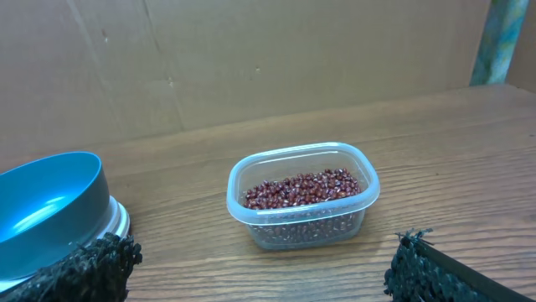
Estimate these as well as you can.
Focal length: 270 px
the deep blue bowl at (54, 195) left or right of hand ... Left
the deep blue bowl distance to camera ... 37.1 centimetres
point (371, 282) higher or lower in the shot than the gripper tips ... Lower
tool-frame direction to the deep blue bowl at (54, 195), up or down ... Down
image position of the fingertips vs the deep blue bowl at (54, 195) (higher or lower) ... Lower
